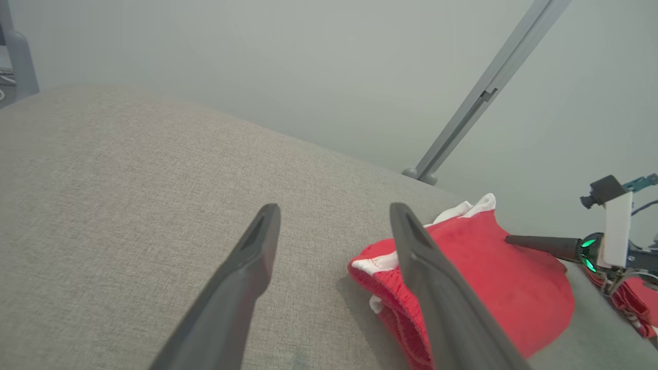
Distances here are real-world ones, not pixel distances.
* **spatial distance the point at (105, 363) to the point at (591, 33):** 90.8 centimetres
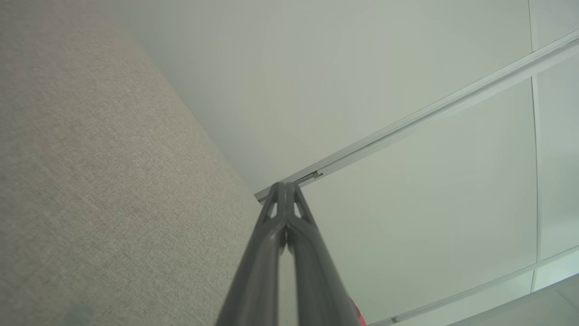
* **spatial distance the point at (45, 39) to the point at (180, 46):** 46.1 centimetres
